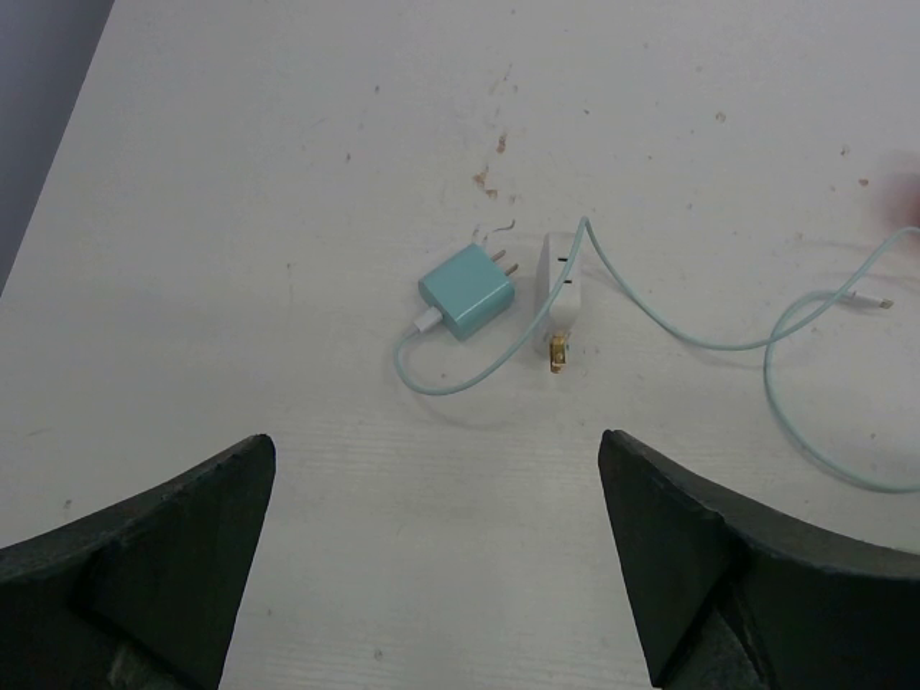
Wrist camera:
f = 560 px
distance left right from fingers to the white adapter?
right 54mm
how far left-right is the teal charger relative to the hand
right 9mm
Question for the scene: gripper goes 90mm ahead in its facing direction — is the white adapter still beyond it?
yes
would 83mm of forward travel leave the gripper short of the teal charger
yes
